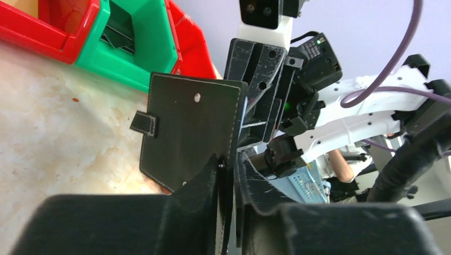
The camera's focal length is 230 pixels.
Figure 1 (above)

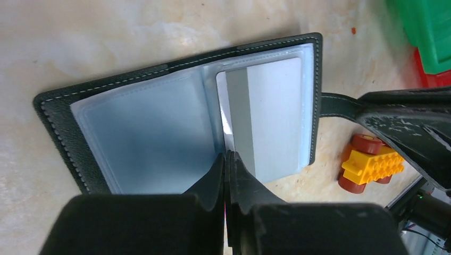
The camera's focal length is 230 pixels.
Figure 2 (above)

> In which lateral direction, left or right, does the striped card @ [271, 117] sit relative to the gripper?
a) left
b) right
b) right
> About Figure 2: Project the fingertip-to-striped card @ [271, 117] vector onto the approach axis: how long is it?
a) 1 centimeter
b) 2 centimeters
b) 2 centimeters
